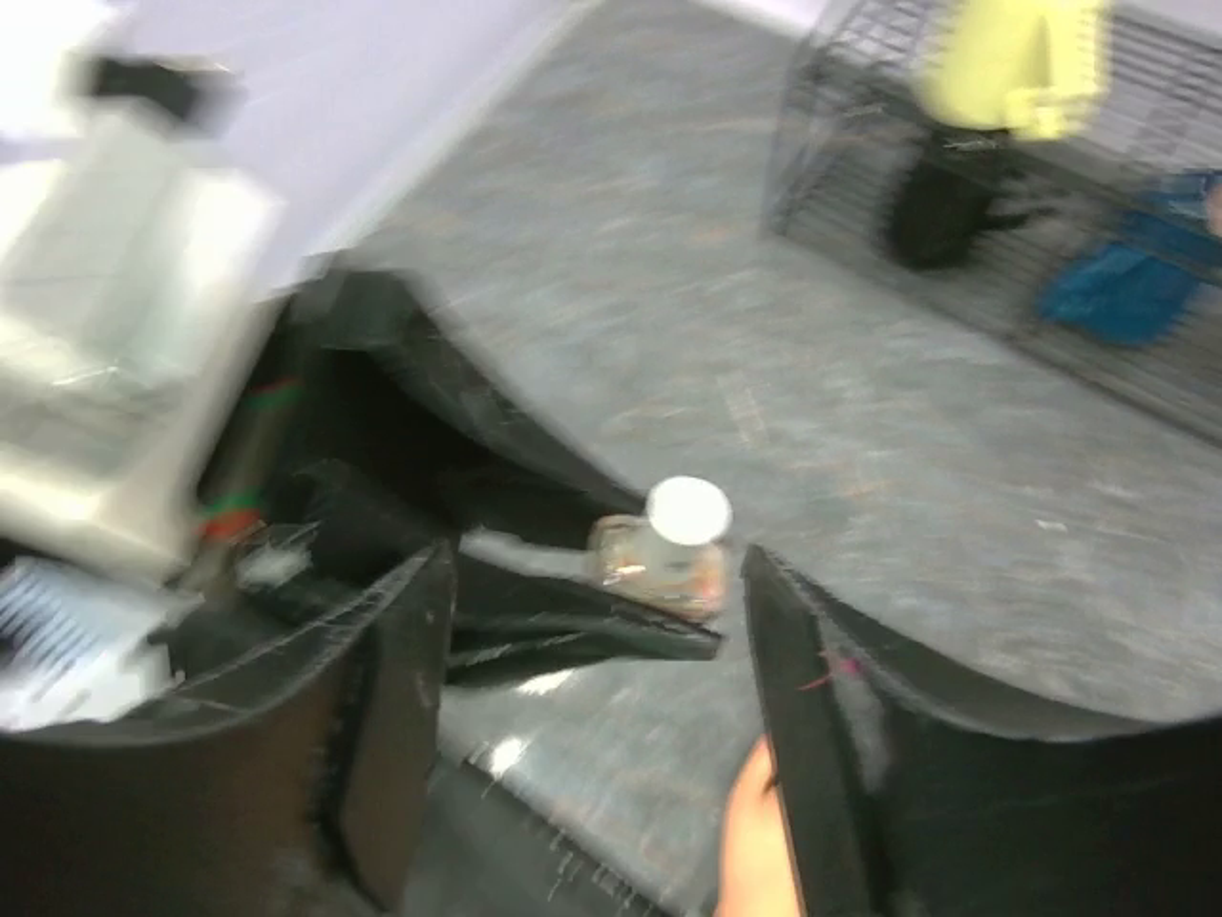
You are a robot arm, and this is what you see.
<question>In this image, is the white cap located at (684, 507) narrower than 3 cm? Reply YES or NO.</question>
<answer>YES</answer>
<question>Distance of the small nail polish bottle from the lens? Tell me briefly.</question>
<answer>About 17.4 cm from the camera.</answer>
